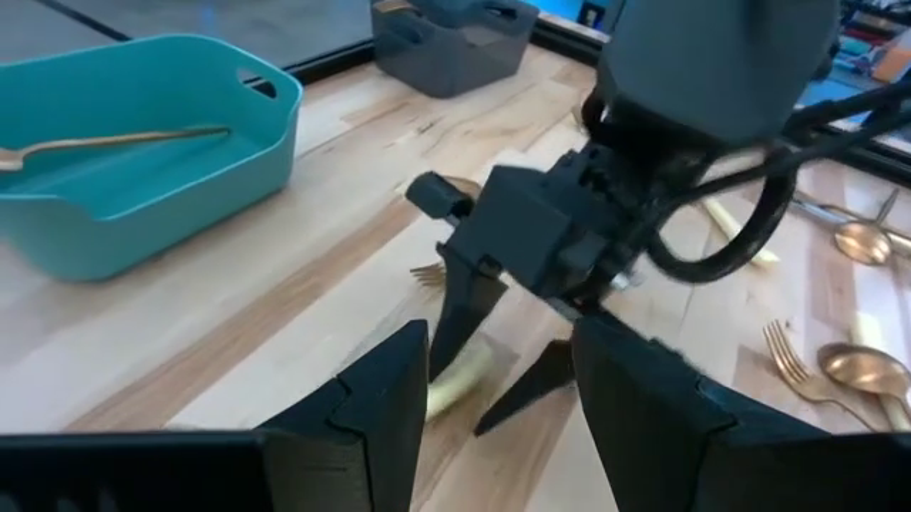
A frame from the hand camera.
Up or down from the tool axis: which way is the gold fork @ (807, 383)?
down
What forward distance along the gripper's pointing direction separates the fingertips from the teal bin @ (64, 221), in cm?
approx. 13.8 cm
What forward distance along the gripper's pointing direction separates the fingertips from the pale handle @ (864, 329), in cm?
approx. 24.4 cm
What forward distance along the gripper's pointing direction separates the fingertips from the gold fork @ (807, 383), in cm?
approx. 18.2 cm
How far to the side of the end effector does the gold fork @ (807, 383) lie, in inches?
9.4 in to the right
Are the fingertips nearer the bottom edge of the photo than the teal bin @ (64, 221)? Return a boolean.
true
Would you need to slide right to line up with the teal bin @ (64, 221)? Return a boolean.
false
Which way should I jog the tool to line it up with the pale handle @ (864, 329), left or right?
right
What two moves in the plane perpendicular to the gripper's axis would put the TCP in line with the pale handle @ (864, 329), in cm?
32.7 cm to the right and 12.9 cm down
